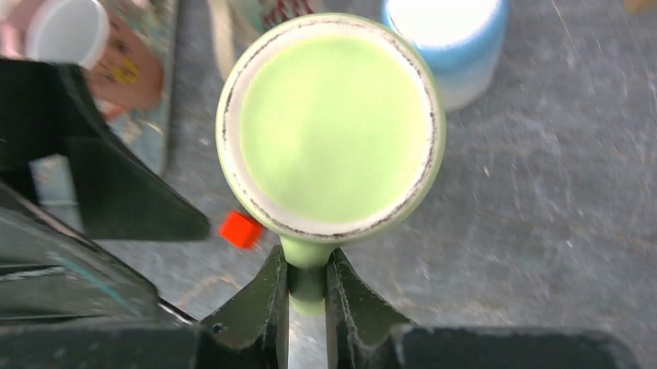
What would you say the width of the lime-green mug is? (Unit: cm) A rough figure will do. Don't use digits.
Six centimetres.

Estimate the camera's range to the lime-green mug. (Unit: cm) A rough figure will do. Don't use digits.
Ten centimetres.

